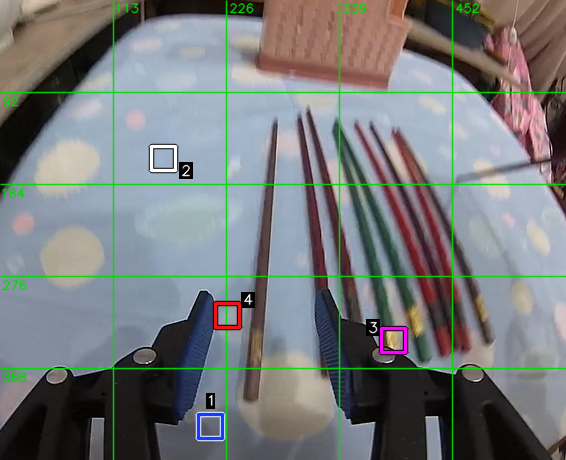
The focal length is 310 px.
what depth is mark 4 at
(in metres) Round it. 0.17
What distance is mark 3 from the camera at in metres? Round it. 0.18
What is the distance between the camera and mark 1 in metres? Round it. 0.13
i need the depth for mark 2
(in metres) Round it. 0.23
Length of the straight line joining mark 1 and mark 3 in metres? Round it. 0.12
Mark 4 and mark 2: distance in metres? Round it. 0.14
